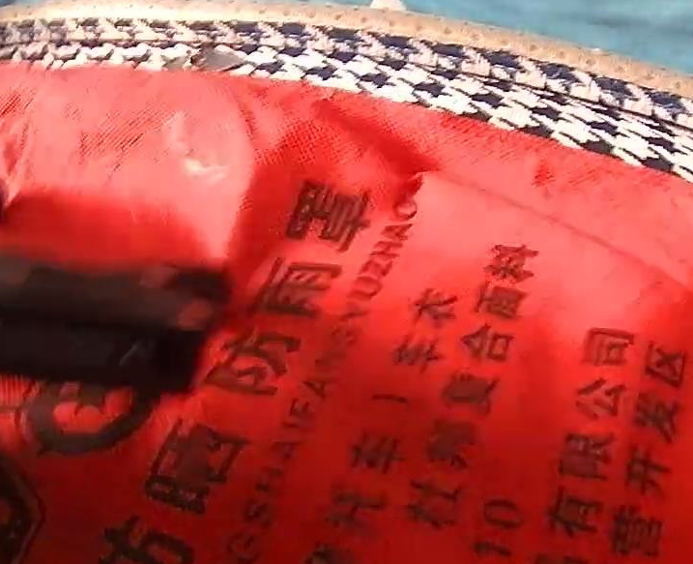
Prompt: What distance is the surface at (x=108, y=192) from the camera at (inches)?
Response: It's roughly 9.4 in from the lens.

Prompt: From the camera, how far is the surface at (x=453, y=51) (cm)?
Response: Depth: 31.8 cm.

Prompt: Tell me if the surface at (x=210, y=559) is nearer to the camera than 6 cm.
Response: No

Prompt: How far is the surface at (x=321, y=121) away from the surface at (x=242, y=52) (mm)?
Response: About 126 mm, straight-line.

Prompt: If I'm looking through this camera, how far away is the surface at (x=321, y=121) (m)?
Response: Close to 0.241 m.

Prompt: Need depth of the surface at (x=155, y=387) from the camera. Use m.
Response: Roughly 0.167 m.

